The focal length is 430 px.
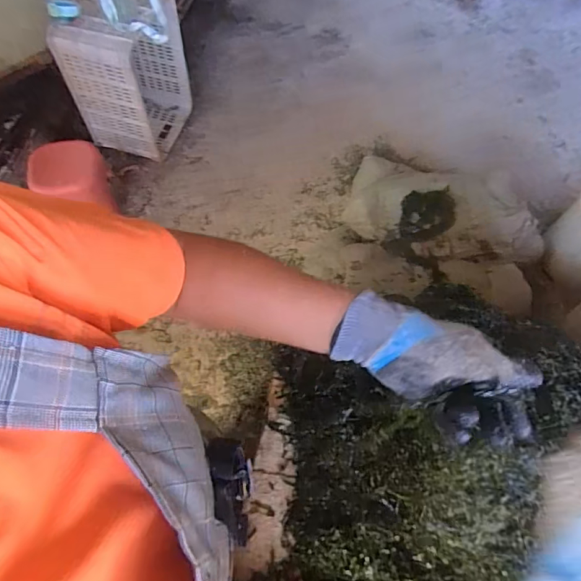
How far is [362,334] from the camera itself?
0.35 m

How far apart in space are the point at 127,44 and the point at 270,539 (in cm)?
127.9

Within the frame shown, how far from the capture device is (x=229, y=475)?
1.521 ft

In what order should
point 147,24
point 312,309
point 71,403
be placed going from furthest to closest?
point 147,24 → point 312,309 → point 71,403

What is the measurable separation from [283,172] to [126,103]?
62.9cm

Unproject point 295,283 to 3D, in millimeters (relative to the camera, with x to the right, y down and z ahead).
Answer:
(4, -6, 373)

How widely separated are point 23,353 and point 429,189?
1.42 m

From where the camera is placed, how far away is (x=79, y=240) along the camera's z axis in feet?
0.87

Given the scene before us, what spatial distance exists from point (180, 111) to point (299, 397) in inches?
58.58

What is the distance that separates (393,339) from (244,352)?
1.07 meters

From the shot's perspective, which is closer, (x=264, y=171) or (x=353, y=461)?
(x=353, y=461)

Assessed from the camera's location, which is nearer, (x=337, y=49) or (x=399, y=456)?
(x=399, y=456)

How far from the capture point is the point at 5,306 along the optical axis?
202 mm

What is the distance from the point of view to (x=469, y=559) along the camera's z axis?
1.766 ft

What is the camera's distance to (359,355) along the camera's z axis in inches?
14.38

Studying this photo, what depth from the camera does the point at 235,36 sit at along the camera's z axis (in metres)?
1.97

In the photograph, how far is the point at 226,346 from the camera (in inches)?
54.83

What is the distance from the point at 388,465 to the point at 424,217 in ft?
3.25

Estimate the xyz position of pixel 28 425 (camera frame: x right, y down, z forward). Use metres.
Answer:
(-0.119, 0.061, 0.193)

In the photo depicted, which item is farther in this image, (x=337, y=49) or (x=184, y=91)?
(x=337, y=49)

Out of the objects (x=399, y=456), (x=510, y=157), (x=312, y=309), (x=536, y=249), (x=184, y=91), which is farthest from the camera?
(x=510, y=157)

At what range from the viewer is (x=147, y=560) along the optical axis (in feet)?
0.74

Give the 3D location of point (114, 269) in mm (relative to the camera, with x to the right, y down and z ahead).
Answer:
(-118, -14, 285)
